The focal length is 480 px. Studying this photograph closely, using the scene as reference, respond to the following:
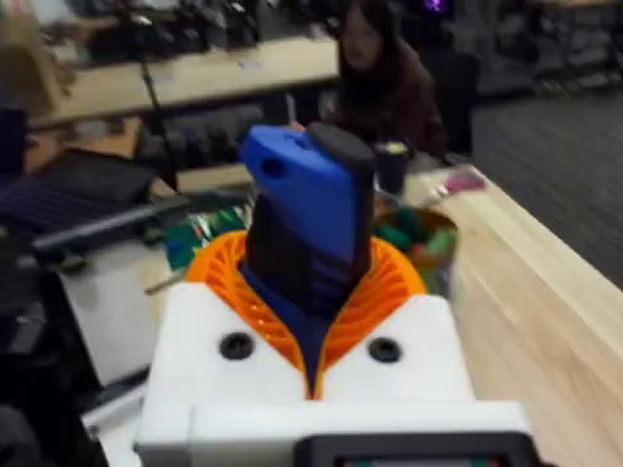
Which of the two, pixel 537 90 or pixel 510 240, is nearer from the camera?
pixel 510 240

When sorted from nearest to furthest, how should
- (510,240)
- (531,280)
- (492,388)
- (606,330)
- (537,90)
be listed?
(492,388)
(606,330)
(531,280)
(510,240)
(537,90)

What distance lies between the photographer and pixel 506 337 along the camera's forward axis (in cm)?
67.2

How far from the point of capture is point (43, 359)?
14.55 inches

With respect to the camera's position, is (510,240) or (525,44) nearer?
(510,240)

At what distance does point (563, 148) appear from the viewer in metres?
3.070

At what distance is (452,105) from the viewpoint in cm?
195.3

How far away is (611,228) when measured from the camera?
87.97 inches

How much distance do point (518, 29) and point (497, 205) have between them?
3687mm

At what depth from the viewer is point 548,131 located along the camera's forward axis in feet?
10.929

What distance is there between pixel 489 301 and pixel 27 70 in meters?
2.331

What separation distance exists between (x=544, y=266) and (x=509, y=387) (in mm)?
291

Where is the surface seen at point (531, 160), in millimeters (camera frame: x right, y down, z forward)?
(1359, -455, 2956)

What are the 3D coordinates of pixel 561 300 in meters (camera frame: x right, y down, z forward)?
(0.381, 0.102, 0.734)

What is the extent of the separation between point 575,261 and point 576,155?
8.210ft

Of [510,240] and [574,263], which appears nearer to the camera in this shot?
[574,263]

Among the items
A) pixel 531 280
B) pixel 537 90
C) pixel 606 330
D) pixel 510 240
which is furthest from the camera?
pixel 537 90

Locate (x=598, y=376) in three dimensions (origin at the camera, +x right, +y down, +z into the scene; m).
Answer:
(0.358, 0.179, 0.600)

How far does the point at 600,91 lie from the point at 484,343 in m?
3.923

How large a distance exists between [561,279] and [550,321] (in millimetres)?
111

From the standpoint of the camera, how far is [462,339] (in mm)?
678

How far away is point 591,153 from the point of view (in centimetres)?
295.4

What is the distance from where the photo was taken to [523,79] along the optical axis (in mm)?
3933
